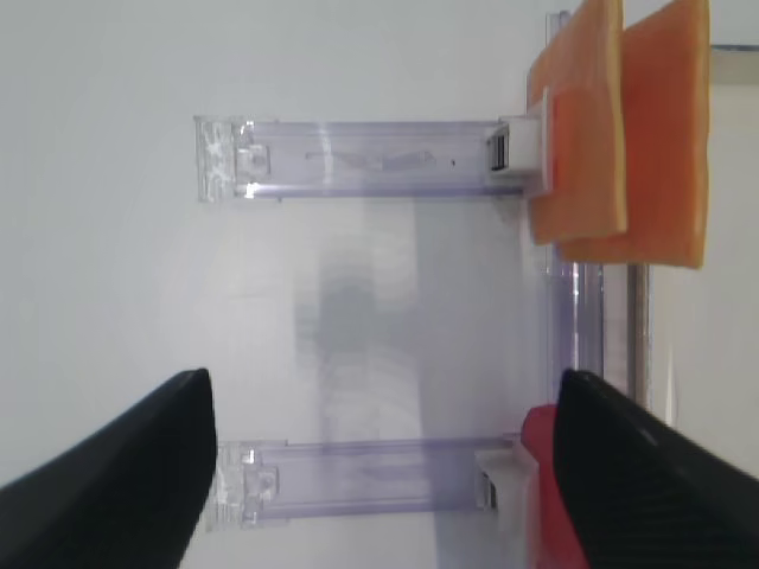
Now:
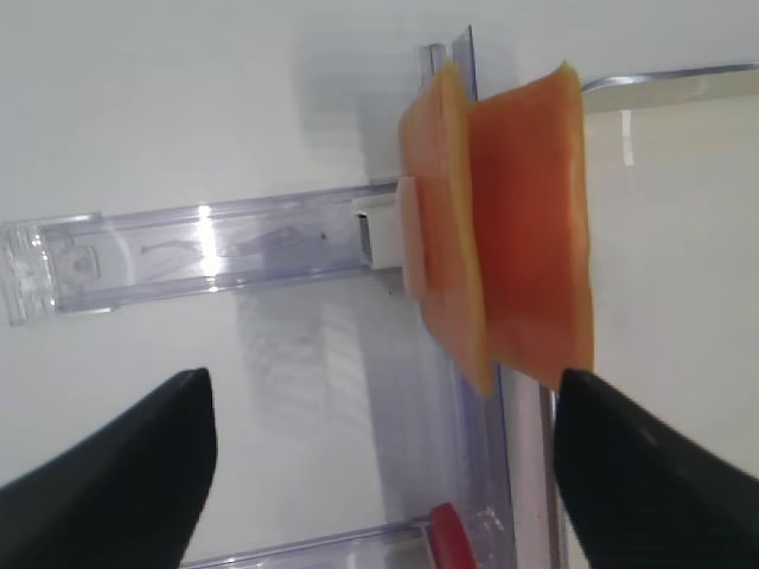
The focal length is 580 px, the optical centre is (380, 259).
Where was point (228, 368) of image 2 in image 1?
[359, 265]
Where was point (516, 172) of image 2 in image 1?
[646, 85]
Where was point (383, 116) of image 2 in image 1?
[515, 68]
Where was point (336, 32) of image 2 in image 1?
out of view
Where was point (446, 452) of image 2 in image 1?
[536, 368]
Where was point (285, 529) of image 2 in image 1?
[388, 417]
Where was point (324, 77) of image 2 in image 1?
[470, 32]
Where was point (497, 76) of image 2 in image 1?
hidden
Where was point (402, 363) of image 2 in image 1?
[506, 282]
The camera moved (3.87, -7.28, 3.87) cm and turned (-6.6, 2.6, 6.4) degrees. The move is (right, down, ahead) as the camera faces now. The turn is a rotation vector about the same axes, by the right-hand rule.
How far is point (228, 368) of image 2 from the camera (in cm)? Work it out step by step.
Match in image 1: (359, 265)
Lens distortion: small
Corrected for the turn = (359, 265) rotated by (6.6, -2.6, -6.4) degrees = (329, 202)
Disparity in y = 202 - 368 = -166 px
Pixels from centre = 202 - 259 = -57 px
Depth = (focal length * move down - pixels from centre * move ahead) / disparity = (580 * (-7.28) - (-57) * 3.87) / (-166) = (-4222.4 - (-220.59)) / (-166) = -4001.81 / (-166) = 24.1 cm
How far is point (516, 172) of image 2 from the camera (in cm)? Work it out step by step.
Match in image 1: (646, 85)
Lens distortion: small
Corrected for the turn = (646, 85) rotated by (6.6, -2.6, -6.4) degrees = (601, -15)
Disparity in y = -15 - 172 = -187 px
Pixels from centre = -15 - 259 = -274 px
Depth = (focal length * move down - pixels from centre * move ahead) / disparity = (580 * (-7.28) - (-274) * 3.87) / (-187) = (-4222.4 - (-1060.38)) / (-187) = -3162.02 / (-187) = 16.9 cm
